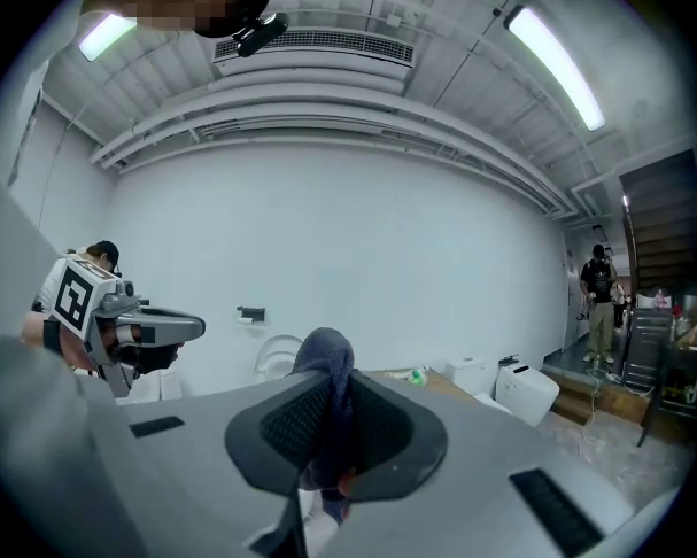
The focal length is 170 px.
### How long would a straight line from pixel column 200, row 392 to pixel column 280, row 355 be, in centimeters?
95.4 centimeters

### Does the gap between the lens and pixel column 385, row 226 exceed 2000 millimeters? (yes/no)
no

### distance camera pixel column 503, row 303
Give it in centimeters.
146.8 centimeters

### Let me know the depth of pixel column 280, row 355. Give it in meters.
0.870 meters

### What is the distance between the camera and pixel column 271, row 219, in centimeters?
117.6 centimeters

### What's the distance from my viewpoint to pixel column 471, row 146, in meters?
1.138 meters

